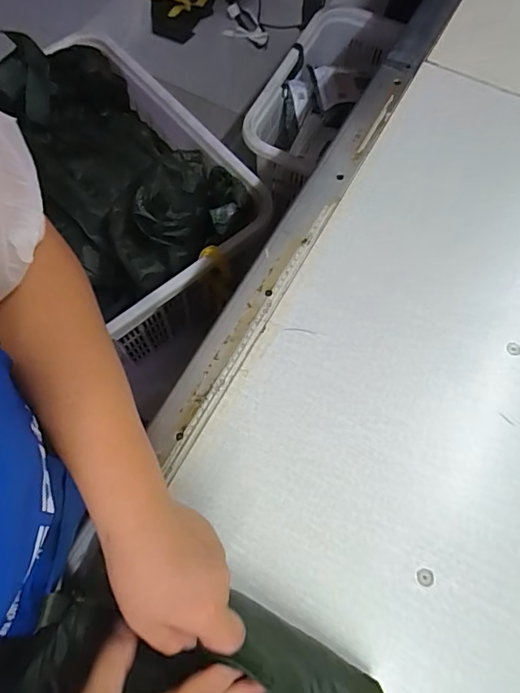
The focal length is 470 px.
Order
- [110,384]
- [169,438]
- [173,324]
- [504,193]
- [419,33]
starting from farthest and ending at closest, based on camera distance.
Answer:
[173,324] → [419,33] → [504,193] → [169,438] → [110,384]

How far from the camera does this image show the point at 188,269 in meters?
1.01

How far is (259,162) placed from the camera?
129.4 centimetres

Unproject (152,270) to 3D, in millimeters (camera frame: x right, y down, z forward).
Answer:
(-270, -193, 1147)

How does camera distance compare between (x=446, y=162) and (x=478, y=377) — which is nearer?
(x=478, y=377)

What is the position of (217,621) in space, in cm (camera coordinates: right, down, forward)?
(-2.9, 17.9, 31.7)

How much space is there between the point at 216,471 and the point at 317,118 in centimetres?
116.9

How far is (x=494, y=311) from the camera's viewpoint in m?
0.53

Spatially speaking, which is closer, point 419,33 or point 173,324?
point 419,33

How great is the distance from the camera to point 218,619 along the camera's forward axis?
317 millimetres

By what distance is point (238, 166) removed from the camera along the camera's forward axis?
1146mm

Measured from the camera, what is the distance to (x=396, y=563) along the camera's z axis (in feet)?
1.44

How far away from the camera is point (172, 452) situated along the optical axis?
1.508 feet

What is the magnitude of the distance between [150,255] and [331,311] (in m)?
0.72

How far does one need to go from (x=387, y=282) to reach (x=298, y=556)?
30.0 cm

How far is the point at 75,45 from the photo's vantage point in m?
1.20

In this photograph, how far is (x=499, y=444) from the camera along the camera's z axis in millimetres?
476

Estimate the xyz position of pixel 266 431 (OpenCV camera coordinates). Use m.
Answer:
(0.006, 0.083, 0.471)

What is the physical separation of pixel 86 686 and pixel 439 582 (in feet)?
0.97

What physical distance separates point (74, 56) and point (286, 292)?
112.3 centimetres

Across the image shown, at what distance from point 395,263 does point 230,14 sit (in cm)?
194.9

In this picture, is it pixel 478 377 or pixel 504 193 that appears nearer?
pixel 478 377

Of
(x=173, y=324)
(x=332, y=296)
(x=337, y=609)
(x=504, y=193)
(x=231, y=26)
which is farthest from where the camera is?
(x=231, y=26)
